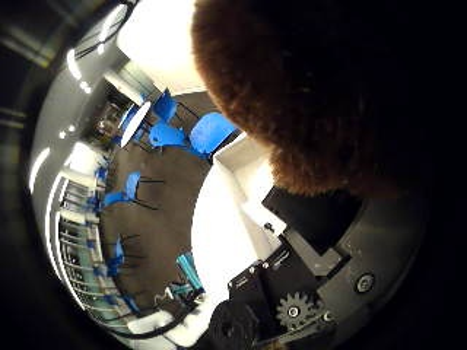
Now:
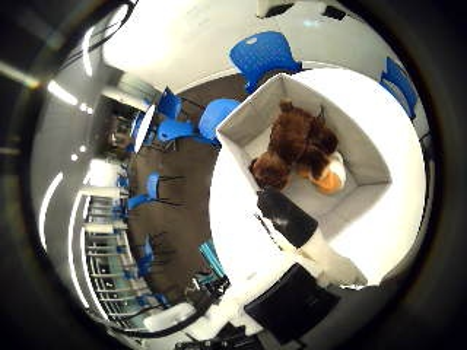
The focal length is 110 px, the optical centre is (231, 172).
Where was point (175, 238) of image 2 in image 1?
[148, 243]
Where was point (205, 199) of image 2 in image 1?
[185, 210]
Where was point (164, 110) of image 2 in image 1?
[159, 110]
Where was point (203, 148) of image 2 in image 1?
[191, 158]
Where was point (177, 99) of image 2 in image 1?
[173, 103]
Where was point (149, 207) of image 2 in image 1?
[125, 206]
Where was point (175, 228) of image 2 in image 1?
[149, 233]
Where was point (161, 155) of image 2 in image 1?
[145, 154]
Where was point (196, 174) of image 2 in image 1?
[178, 181]
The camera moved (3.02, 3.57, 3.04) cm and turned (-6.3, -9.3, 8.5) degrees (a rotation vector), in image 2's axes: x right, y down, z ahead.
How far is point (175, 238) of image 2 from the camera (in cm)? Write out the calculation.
Match in image 1: (148, 243)
Lens distortion: too large to triangulate
Estimated depth ~ 184.2 cm
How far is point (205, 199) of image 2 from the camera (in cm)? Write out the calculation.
Match in image 1: (185, 210)
Lens distortion: small
Without the rotation = (185, 210) rotated by (6.3, 9.3, -8.5) degrees = (211, 200)
Parallax in x = 211 - 205 = 6 px, too small to triangulate
Estimated depth ~ 162.8 cm
